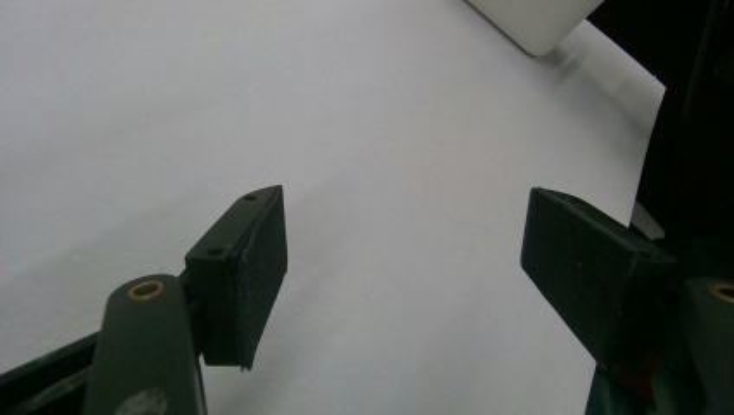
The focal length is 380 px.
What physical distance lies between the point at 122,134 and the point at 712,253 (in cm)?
42.4

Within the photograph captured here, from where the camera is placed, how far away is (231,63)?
0.690 feet

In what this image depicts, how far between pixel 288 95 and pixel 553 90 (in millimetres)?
263

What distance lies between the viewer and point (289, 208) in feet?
0.590

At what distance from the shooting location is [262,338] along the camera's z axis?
0.146 m

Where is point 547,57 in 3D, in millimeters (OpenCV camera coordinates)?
(185, -154, 383)

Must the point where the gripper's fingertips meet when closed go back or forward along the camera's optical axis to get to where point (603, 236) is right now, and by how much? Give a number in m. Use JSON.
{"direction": "back", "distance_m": 0.035}

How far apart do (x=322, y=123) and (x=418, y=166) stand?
2.47 inches

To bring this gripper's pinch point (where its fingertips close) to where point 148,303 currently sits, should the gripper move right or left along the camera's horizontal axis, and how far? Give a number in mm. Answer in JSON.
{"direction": "left", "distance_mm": 46}

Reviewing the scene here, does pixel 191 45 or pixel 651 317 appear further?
pixel 191 45

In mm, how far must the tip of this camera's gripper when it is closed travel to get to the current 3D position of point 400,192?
103

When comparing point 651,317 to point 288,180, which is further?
point 288,180

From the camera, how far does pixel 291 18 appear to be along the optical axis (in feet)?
0.826

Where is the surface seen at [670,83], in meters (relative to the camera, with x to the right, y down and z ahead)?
(0.391, -0.160, 0.480)

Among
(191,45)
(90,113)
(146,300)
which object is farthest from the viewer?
(191,45)

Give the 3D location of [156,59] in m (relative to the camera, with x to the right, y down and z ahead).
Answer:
(-0.108, -0.076, 0.191)

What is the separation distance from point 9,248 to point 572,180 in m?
0.328

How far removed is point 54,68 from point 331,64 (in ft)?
0.469

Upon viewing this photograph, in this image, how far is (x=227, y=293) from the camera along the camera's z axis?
0.220 ft

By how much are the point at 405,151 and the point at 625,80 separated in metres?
0.367

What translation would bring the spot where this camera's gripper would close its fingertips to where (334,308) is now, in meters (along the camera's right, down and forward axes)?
(-0.024, 0.042, 0.053)

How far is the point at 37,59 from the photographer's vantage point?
16.5cm

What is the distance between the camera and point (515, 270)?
0.720ft

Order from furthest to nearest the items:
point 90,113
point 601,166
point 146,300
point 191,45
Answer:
point 601,166
point 191,45
point 90,113
point 146,300

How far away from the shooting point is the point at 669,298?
70 mm

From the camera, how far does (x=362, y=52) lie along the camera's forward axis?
0.867ft

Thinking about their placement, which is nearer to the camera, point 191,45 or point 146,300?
point 146,300
